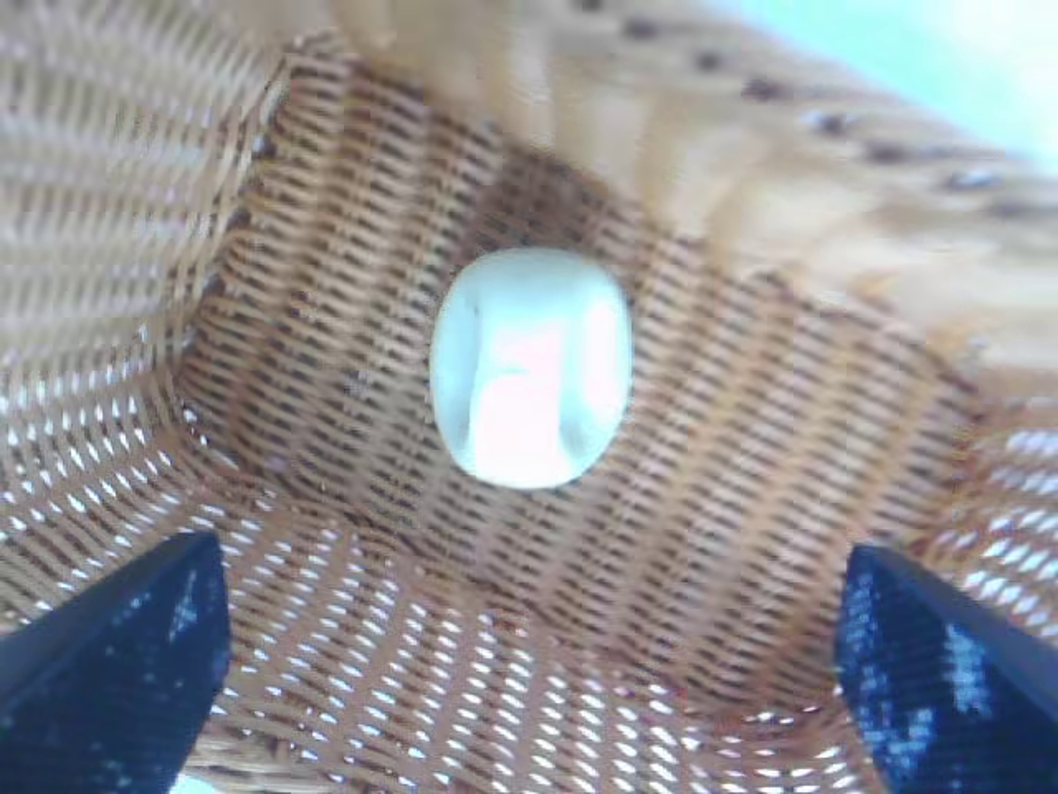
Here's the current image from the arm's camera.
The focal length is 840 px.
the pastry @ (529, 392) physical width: 0.05 m
